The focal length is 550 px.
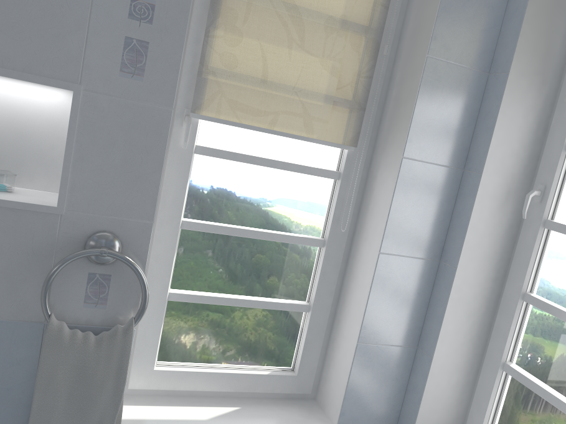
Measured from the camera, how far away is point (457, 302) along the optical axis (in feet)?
6.25

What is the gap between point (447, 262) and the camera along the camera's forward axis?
1928mm

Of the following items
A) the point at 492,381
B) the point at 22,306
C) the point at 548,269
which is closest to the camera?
the point at 22,306

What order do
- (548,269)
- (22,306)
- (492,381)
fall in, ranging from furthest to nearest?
(492,381)
(548,269)
(22,306)

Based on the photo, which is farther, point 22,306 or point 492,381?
point 492,381

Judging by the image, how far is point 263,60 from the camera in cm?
179

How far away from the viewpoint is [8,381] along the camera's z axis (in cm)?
158

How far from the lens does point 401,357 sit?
2.00 meters

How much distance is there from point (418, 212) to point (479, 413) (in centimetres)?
76

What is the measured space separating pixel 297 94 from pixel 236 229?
0.50 m

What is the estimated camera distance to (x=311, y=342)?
6.85 ft

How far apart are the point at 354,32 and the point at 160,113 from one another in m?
0.74

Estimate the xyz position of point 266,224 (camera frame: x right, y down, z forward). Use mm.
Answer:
(-59, 43, 1948)

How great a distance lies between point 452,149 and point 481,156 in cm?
10

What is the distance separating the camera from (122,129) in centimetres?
154

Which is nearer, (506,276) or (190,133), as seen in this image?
(190,133)

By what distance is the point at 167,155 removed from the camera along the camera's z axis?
70.2 inches

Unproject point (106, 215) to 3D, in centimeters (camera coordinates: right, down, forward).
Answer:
(-50, 1, 157)

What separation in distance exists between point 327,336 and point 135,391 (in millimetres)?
731

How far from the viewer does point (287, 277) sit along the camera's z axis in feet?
6.62

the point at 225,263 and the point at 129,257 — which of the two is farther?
the point at 225,263

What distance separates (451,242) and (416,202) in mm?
196

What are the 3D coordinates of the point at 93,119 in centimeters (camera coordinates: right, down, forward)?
(-51, -25, 151)
